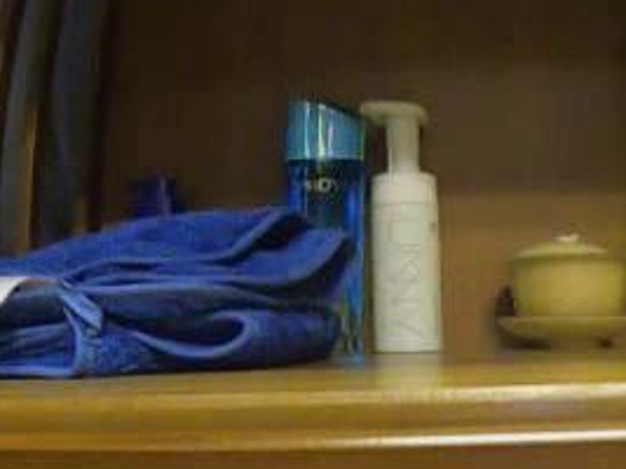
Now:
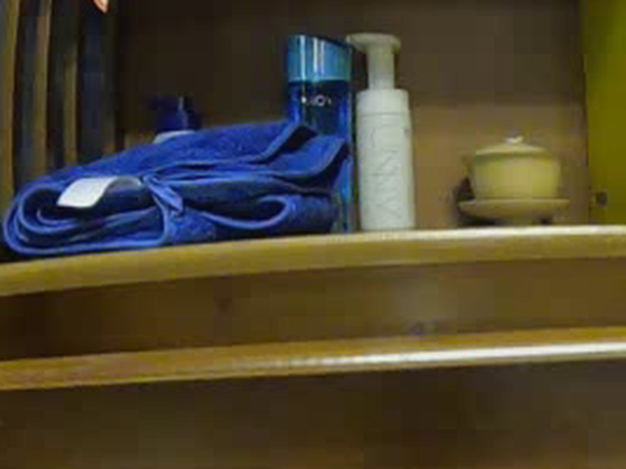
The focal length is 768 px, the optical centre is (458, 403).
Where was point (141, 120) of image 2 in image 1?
[119, 205]
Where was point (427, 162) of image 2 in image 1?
[459, 267]
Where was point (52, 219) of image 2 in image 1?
out of view
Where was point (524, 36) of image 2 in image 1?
[575, 107]
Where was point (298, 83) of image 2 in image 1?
[300, 162]
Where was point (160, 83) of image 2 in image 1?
[143, 160]
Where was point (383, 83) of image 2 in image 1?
[404, 164]
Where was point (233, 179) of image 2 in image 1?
[176, 286]
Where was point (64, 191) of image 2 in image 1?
out of view
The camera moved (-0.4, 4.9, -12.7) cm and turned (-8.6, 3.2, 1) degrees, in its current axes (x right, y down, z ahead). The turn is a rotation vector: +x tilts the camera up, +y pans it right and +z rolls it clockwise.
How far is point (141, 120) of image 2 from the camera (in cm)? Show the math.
Same point in image 1: (119, 205)
Lens distortion: too large to triangulate
Depth ≈ 60.1 cm
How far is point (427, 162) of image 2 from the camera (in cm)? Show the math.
Same point in image 1: (459, 267)
Lens distortion: too large to triangulate
Depth ≈ 62.4 cm
